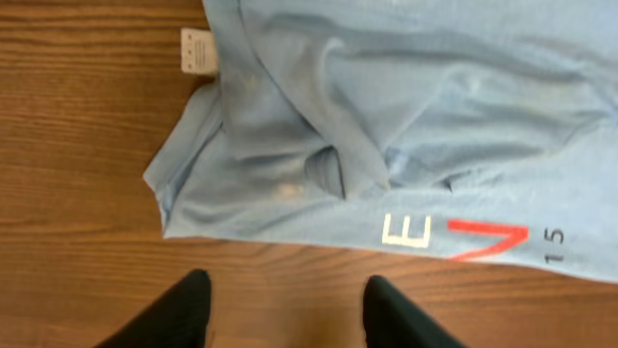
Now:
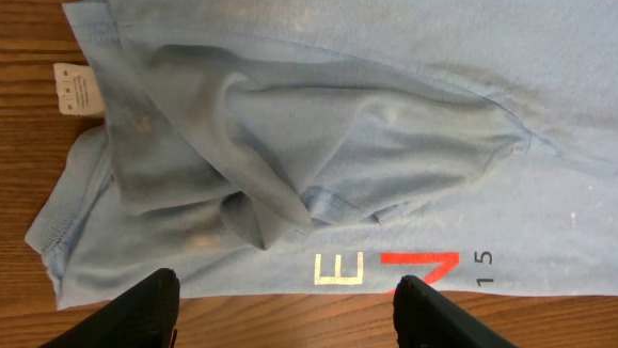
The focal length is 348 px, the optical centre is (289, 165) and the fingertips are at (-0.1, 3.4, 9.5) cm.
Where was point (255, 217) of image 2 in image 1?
[340, 169]
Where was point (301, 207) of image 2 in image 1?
[381, 164]
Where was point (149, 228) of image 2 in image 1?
[245, 175]
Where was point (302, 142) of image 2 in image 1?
[389, 104]
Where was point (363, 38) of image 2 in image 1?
[454, 11]
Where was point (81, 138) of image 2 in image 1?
[197, 92]
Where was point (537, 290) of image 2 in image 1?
[611, 276]
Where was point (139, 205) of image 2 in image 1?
[242, 151]
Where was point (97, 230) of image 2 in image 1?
[202, 172]
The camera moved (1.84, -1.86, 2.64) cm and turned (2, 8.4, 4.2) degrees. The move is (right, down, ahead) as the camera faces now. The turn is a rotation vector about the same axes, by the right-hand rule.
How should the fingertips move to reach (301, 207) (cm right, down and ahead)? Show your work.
Match in image 1: (381, 164)
Lens distortion: small
With the camera's turn undone = (381, 164) rotated by (-2, -8.4, -4.2) degrees = (328, 171)
Disparity in y = 171 - 207 = -36 px
Pixels from centre = 171 - 165 = 6 px
Depth = (focal length · move down - pixels from centre · move ahead) / disparity = (348 · (-1.86) - 6 · 2.64) / (-36) = (-647.28 - 15.84) / (-36) = -663.12 / (-36) = 18.4 cm
Right of the camera = (x - centre x) · depth / focal length = (301 - 289) · 18.4 / 348 = 0.6 cm
Down from the camera = (y - centre y) · depth / focal length = (207 - 165) · 18.4 / 348 = 2.2 cm
From the fingertips = (right, down, depth) - fingertips = (0.6, 2.2, 18.4) - (-0.1, 3.4, 9.5) = (0.7, -1.2, 8.9) cm
Between the fingers? no
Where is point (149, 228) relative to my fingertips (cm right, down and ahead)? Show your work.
Match in image 1: (245, 175)
Lens distortion: small
With the camera's turn undone = (245, 175) rotated by (-2, -8.4, -4.2) degrees = (193, 193)
Disparity in x = 193 - 149 = 44 px
Pixels from centre = 193 - 289 = -96 px
Depth = (focal length · move right - pixels from centre · move ahead) / disparity = (348 · 1.84 - (-96) · 2.64) / 44 = (640.32 - (-253.44)) / 44 = 893.76 / 44 = 20.3 cm
Right of the camera = (x - centre x) · depth / focal length = (149 - 289) · 20.3 / 348 = -8.2 cm
Down from the camera = (y - centre y) · depth / focal length = (228 - 165) · 20.3 / 348 = 3.7 cm
From the fingertips = (right, down, depth) - fingertips = (-8.2, 3.7, 20.3) - (-0.1, 3.4, 9.5) = (-8.1, 0.3, 10.8) cm
Between the fingers? no
